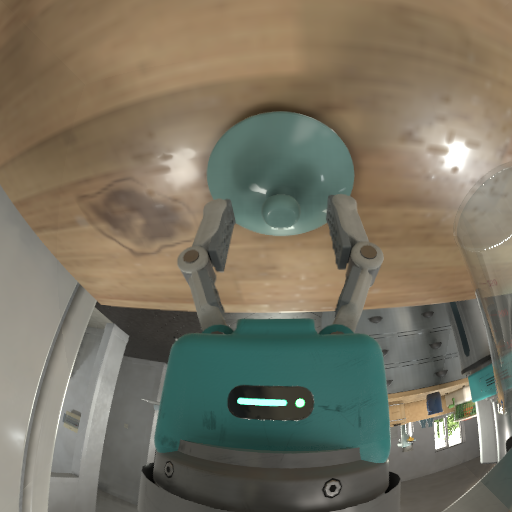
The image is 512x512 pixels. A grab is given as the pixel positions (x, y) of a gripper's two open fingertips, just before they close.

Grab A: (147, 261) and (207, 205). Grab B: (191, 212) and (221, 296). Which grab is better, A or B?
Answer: B

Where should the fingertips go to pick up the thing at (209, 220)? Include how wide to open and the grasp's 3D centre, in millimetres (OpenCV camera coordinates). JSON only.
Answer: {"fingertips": [[163, 247], [252, 274]], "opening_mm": 39, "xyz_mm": [-20, 2, 103]}

